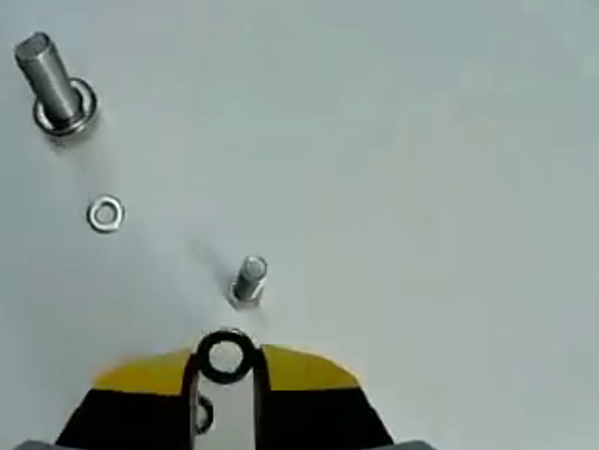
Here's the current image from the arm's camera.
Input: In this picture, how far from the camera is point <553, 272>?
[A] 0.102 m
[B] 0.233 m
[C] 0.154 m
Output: B
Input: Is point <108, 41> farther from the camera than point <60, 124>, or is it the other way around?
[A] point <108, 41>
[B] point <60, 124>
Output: A
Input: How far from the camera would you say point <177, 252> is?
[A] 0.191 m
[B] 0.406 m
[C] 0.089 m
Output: A
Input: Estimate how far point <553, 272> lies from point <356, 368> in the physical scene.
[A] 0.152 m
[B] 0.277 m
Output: A
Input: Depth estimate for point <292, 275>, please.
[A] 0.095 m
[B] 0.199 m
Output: B
